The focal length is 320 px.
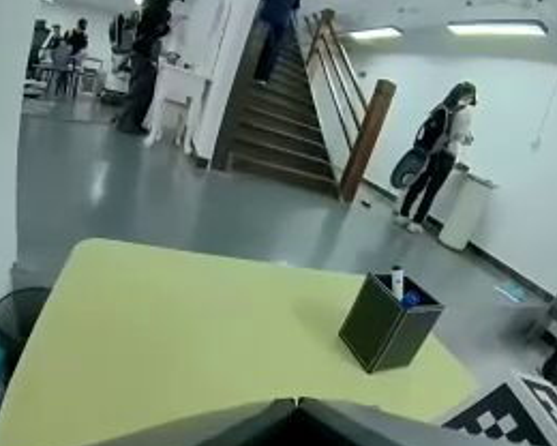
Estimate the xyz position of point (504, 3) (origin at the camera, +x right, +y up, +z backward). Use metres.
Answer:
(2.236, 2.248, -2.507)

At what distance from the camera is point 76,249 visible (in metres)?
0.467

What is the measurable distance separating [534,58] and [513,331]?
268.2 centimetres

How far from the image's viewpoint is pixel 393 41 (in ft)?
14.140

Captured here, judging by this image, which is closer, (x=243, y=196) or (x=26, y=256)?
(x=26, y=256)

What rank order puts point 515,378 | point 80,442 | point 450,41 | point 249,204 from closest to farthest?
1. point 515,378
2. point 80,442
3. point 249,204
4. point 450,41

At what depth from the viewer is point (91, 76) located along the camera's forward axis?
4.390 metres

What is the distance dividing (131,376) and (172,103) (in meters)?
3.178

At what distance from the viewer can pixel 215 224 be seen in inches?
70.44

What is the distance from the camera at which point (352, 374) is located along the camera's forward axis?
40.5 centimetres

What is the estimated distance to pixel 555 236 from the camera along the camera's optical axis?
2.328 metres

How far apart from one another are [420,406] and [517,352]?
2.211m

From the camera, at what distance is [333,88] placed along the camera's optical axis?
376.4cm

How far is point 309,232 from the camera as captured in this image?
2.105 metres

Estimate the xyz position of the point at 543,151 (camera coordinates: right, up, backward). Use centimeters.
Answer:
(246.3, 70.2, -248.9)

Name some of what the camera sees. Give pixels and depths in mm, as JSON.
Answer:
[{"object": "pen holder", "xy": [388, 324], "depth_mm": 395}, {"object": "table", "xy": [172, 329], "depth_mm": 385}]

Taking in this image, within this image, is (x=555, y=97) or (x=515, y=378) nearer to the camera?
(x=515, y=378)

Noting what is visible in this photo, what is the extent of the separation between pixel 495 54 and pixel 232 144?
3015 mm
